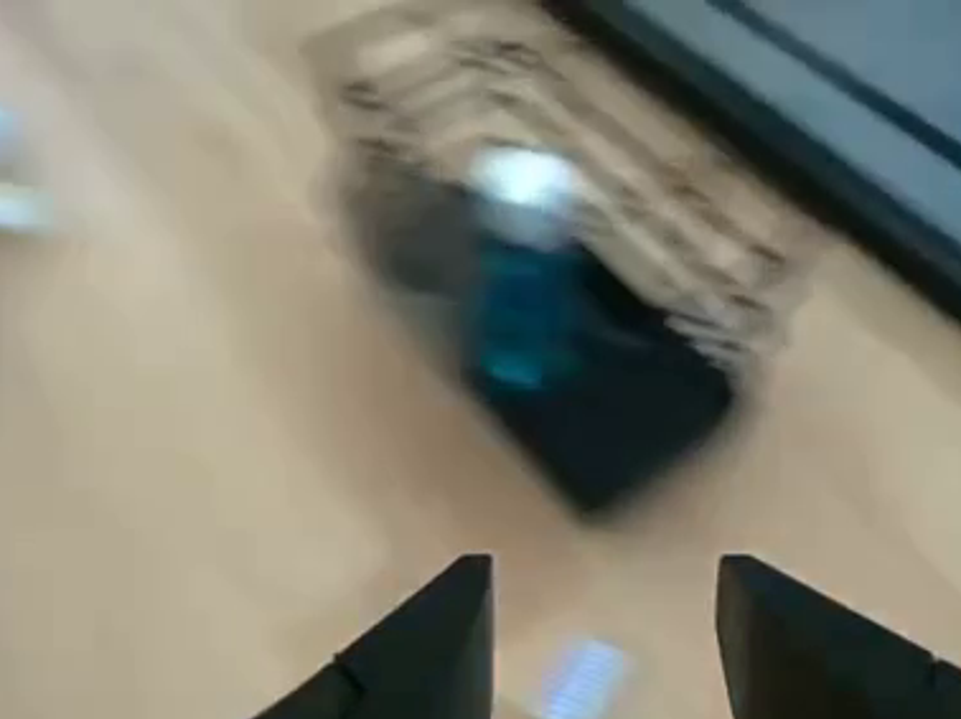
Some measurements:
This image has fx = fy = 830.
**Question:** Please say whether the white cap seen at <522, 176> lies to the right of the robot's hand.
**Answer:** No

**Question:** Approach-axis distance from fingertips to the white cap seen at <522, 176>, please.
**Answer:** 0.149 meters

